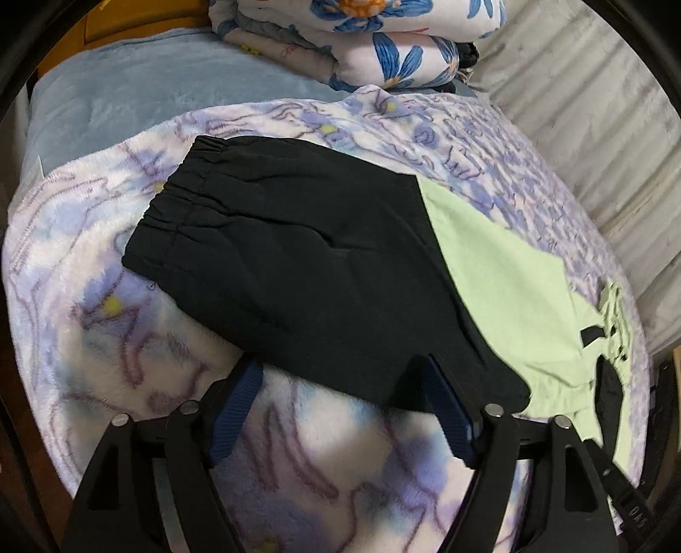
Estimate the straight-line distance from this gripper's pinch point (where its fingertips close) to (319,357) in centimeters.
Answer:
2.4

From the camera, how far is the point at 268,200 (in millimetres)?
127

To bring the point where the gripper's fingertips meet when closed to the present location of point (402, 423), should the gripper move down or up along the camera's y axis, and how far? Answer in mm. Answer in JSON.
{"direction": "down", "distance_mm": 28}

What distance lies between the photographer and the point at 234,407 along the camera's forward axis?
75 millimetres

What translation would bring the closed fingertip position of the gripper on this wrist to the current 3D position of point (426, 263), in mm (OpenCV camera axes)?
(55, -51, 29)

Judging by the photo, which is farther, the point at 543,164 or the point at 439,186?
the point at 543,164

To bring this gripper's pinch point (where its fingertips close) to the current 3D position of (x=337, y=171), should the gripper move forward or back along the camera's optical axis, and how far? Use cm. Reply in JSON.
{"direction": "forward", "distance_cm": 3.2}

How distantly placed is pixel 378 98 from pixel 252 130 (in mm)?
218

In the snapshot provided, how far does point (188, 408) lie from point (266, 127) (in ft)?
0.695

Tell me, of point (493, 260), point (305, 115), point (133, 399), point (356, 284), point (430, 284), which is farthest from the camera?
point (305, 115)

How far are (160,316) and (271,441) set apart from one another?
0.070 meters

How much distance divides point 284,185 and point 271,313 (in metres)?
0.074

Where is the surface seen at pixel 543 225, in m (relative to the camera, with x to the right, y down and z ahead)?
(0.394, -0.123, 0.381)

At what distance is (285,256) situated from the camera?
118 mm

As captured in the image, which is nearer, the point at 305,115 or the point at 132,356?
the point at 132,356

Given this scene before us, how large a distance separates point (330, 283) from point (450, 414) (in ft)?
0.253

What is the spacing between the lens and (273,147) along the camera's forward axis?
5.79 inches

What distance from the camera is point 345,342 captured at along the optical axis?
0.371 ft

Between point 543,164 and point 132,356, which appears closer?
point 132,356

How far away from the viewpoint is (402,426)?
4.24 inches

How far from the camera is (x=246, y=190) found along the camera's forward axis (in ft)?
0.409

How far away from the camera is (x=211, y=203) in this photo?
0.114m

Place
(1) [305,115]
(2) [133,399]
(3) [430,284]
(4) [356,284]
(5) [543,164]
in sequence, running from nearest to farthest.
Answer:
1. (2) [133,399]
2. (4) [356,284]
3. (3) [430,284]
4. (1) [305,115]
5. (5) [543,164]

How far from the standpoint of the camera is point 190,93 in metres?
0.200

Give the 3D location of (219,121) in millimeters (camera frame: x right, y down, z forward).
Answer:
(-97, -137, 166)

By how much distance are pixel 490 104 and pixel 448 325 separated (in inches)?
53.75

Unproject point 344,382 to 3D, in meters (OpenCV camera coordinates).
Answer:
(0.002, 0.040, 0.109)
